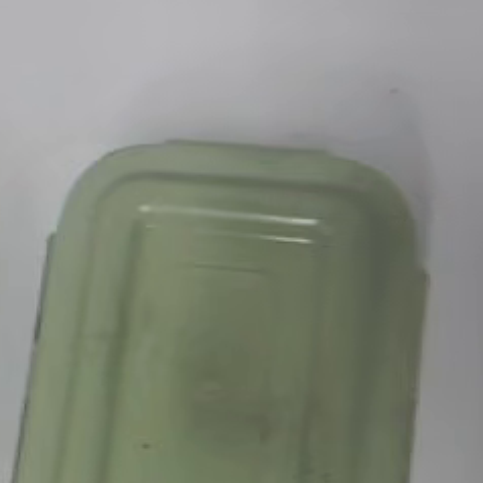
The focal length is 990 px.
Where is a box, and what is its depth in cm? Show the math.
Position in the image: (218, 402)
Edge pixels: (26, 389), (412, 429)
Apparent size = sqrt((412 - 26)^2 + (429 - 389)^2) = 388 px
Actual size: about 10.6 cm
Distance = focal length * actual size / apparent size = 990 * 10.6 / 388 = 27.0 cm
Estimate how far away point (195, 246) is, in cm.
27.6
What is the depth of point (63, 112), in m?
0.35
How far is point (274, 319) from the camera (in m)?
0.27
